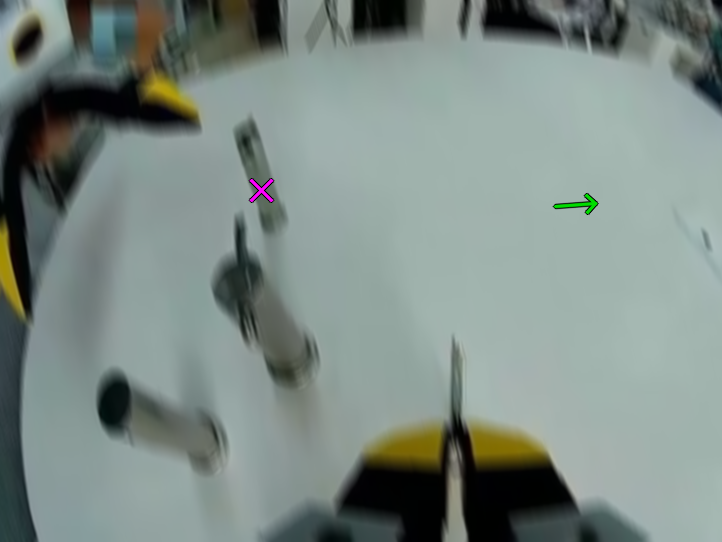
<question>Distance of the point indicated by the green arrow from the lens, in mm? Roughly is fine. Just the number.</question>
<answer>198</answer>
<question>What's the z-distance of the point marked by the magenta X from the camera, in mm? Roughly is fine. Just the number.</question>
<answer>182</answer>
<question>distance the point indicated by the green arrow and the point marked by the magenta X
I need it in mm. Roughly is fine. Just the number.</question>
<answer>223</answer>
